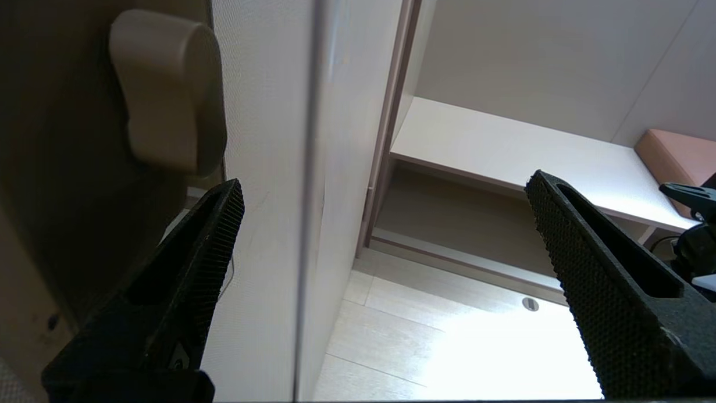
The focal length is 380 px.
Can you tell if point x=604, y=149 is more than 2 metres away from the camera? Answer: No
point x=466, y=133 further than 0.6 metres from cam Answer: Yes
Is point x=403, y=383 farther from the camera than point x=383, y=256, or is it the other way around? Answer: Point x=383, y=256
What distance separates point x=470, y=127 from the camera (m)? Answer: Around 1.34 metres
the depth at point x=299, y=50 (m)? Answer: Around 0.30 metres
